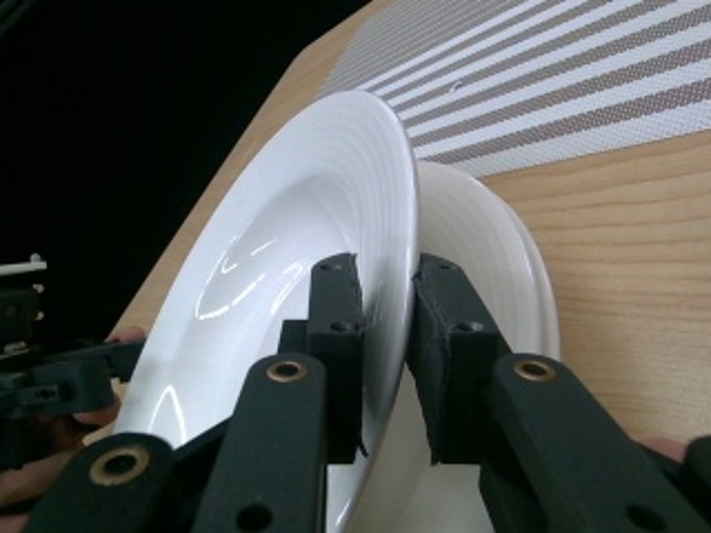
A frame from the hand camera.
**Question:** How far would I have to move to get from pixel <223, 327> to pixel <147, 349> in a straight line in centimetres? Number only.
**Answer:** 5

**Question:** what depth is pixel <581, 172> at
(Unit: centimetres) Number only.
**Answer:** 19

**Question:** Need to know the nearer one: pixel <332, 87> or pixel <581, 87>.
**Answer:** pixel <581, 87>

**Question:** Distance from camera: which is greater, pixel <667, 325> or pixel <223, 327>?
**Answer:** pixel <223, 327>

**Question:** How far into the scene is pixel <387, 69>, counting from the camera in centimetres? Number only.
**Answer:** 41

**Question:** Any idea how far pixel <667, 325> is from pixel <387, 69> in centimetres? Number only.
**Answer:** 33

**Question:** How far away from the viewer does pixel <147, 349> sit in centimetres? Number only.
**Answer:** 25

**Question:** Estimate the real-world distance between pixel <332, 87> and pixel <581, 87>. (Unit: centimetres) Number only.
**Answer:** 32

